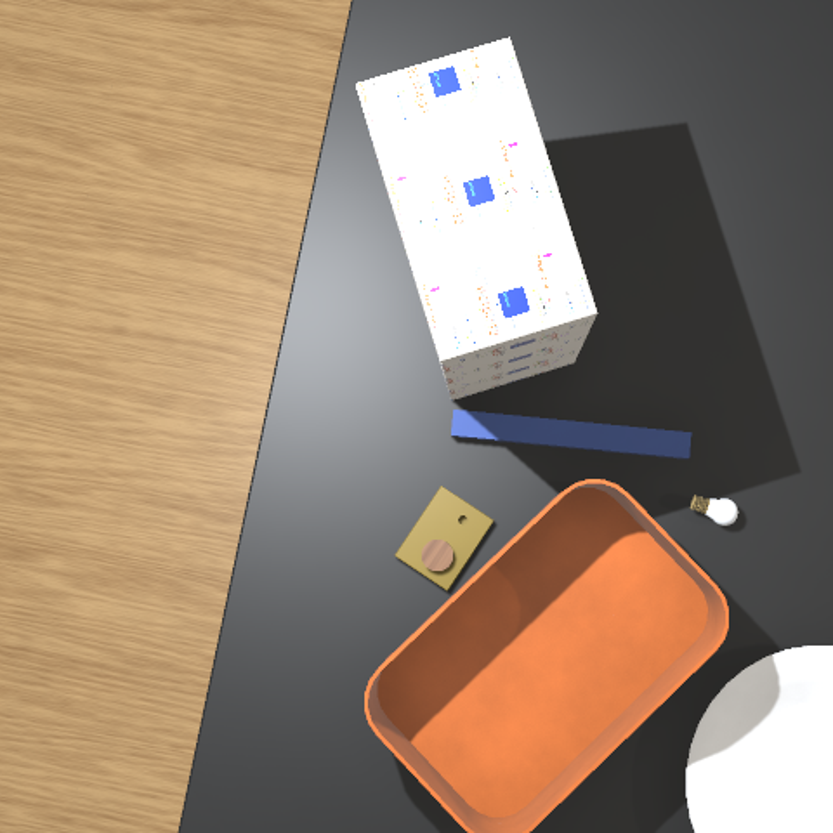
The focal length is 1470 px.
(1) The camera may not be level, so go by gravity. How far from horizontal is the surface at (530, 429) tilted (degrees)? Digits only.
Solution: 0
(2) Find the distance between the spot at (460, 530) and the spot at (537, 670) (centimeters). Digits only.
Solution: 11.9
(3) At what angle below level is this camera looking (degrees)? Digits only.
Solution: 84
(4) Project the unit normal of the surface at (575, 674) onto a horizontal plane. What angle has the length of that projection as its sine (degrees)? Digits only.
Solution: 0
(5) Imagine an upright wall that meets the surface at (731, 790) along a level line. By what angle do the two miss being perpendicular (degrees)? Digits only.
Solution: 22
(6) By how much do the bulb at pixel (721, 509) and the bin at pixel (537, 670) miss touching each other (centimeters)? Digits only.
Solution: 3.2
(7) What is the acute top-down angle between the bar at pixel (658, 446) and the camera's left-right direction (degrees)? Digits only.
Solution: 6
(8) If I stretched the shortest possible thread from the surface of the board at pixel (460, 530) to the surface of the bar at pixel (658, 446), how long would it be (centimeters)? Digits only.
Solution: 3.8
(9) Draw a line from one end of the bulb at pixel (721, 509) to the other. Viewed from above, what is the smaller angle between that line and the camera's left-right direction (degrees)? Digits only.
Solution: 18
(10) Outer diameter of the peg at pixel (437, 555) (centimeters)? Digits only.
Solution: 2.4
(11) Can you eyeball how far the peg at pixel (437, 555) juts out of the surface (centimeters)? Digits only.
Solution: 0.7
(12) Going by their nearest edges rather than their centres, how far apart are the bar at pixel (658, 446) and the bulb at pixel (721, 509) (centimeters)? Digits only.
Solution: 2.7
